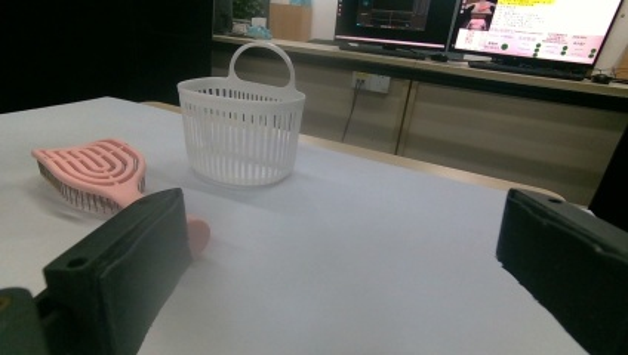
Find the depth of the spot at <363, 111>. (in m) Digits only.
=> 1.53
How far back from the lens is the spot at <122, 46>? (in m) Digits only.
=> 1.20
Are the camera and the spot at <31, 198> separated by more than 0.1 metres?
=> yes
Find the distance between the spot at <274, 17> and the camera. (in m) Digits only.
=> 2.53
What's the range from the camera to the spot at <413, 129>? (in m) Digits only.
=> 1.50
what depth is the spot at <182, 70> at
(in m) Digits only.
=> 1.40
